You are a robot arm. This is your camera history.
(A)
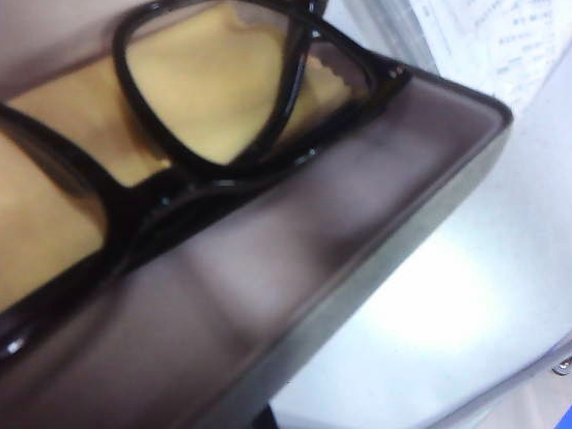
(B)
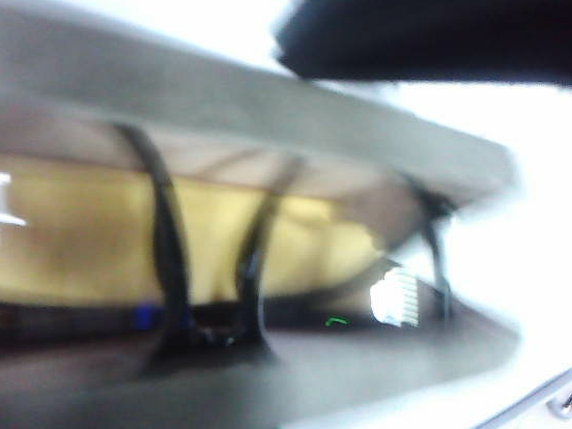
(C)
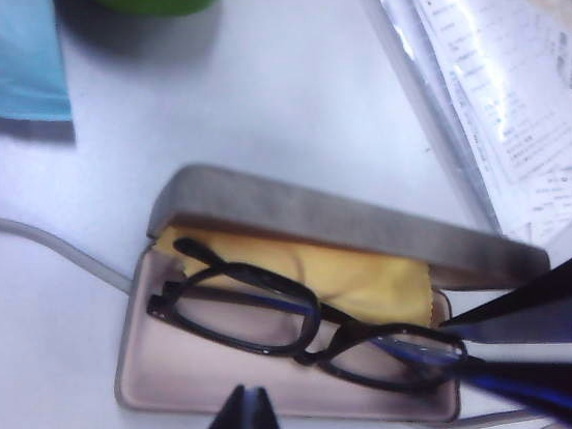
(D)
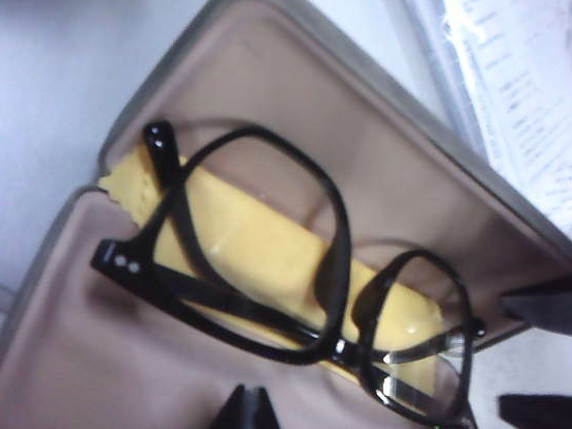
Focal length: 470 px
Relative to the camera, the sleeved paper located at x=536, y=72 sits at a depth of 24.3 centimetres.
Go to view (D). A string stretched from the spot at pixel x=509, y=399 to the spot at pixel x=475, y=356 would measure 8.8 centimetres.
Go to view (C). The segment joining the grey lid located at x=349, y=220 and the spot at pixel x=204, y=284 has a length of 7.2 centimetres.
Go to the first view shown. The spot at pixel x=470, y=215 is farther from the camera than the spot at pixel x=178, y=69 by 7.0 centimetres.
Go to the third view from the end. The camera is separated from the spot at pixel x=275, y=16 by 15.7 centimetres.
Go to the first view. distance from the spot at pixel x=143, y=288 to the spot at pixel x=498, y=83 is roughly 15.9 centimetres
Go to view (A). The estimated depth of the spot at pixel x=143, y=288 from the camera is 8.9 centimetres.
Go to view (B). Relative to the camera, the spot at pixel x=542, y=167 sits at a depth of 24.1 centimetres.
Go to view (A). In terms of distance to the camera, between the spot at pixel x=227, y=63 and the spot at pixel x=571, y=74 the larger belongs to the spot at pixel x=571, y=74.
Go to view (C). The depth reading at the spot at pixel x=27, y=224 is 19.1 centimetres.
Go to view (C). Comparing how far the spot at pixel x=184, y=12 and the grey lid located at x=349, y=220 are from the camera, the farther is the spot at pixel x=184, y=12.
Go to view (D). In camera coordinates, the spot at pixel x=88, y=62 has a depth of 13.1 centimetres.
